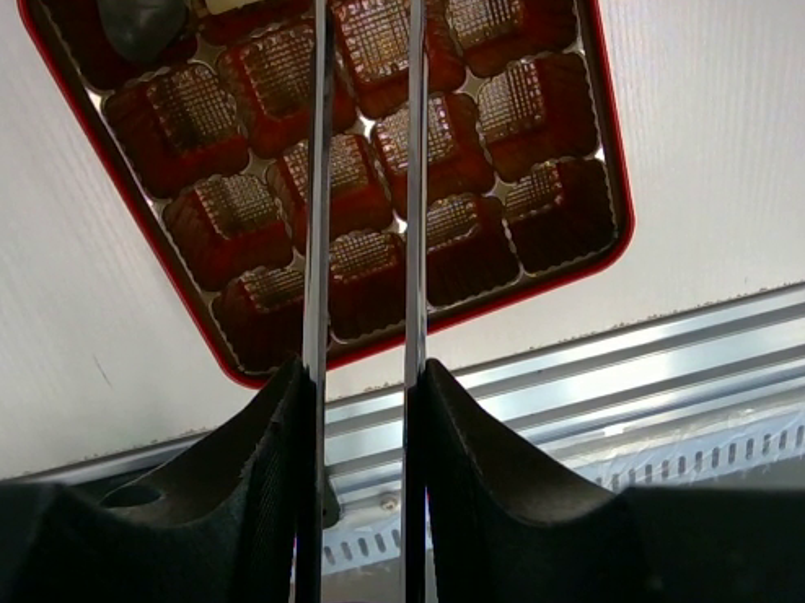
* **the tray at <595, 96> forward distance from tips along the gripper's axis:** 13.0 cm
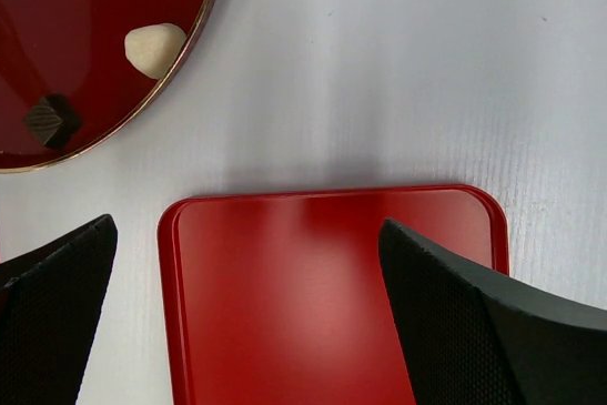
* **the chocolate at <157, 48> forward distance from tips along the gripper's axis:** 12.4 cm
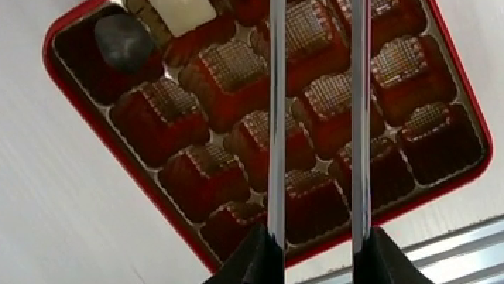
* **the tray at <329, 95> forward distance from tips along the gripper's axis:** 15.2 cm
